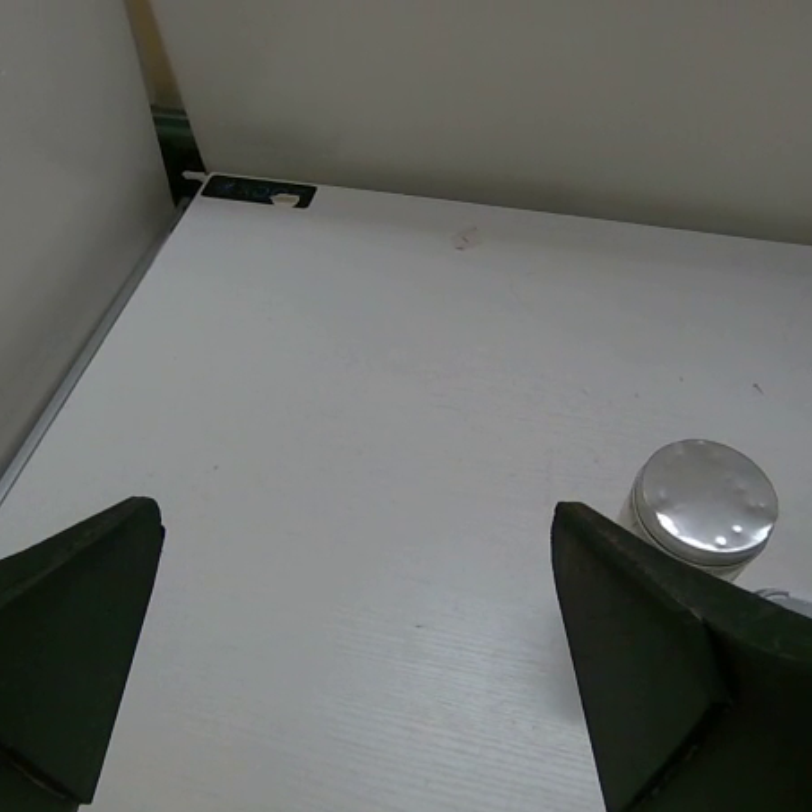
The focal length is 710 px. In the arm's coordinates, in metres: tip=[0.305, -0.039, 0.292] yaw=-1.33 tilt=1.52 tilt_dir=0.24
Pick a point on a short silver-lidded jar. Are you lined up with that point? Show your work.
Short silver-lidded jar: pixel (703, 502)
Where the gripper would land if it went straight down: (375, 780)
Gap right in the picture ~ 0.141 m
Gap up in the picture ~ 0.079 m
Picture right, in the arm's axes = (cos(yaw), sin(yaw)) = (cos(-1.33), sin(-1.33)) = (0.238, -0.971)
Picture up, in the arm's axes = (-sin(yaw), cos(yaw)) = (0.971, 0.238)
Move = gap right * picture right + gap up * picture up = 0.141 * (0.238, -0.971) + 0.079 * (0.971, 0.238) = (0.110, -0.118) m
Target = tip + move = (0.305, -0.039) + (0.110, -0.118) = (0.415, -0.157) m
Length of the move = sqrt(0.110**2 + (-0.118)**2) = 0.161 m
Lined up (within 0.02 m)? 0.161 >= 0.02, so no
